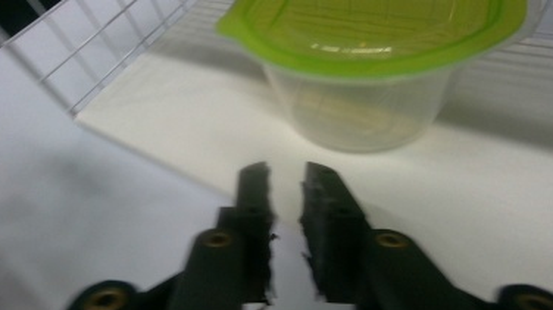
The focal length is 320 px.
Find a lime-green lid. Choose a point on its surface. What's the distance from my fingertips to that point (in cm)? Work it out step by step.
Where the fingertips would meet: pixel (279, 194), depth ≈ 11.2 cm
Lime-green lid: pixel (341, 38), depth ≈ 20.4 cm
Ahead = object depth - fingertip depth = 20.4 - 11.2 = 9.2 cm
Right of the fingertips ≈ 4.7 cm
Down from the fingertips ≈ -9.4 cm
Total distance = √(ahead² + right² + down²) = √(9.2² + 4.7² + (-9.4)²) = 14.0 cm
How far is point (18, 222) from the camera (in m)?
0.20
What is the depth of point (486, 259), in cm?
11.7
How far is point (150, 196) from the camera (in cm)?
18.6
